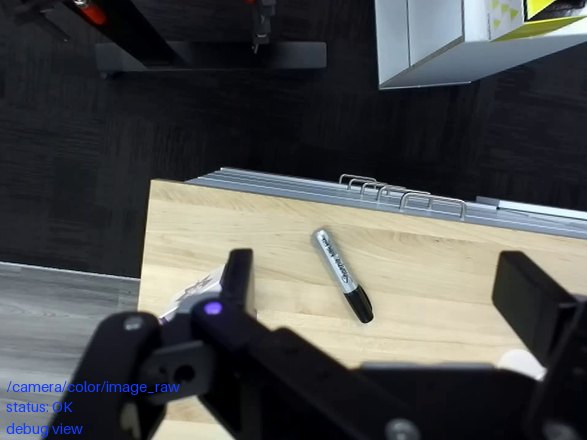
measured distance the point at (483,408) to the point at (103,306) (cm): 159
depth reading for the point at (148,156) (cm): 142
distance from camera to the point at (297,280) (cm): 59
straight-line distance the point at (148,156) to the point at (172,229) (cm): 93
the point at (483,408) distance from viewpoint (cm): 9
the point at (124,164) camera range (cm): 142
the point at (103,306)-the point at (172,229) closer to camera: point at (172,229)
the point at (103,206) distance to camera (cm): 144
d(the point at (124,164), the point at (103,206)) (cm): 16
